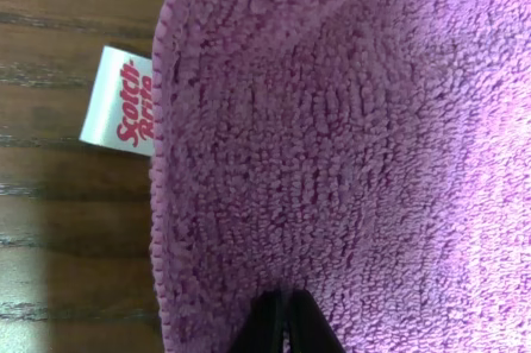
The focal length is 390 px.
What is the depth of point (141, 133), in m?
0.084
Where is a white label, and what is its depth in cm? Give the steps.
Location: (118, 125)
Edges: (115, 148), (140, 58)
Apparent size = √((140 − 115)² + (148 − 58)²) = 93 px
True size ≈ 2.0 cm
Distance from the camera = focal length × true size ÷ apparent size = 390 × 2.0 ÷ 93 = 8.4 cm
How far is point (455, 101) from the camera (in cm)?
10.1
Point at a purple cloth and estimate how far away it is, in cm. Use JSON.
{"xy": [404, 165], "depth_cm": 10.0}
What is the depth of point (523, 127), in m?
0.108
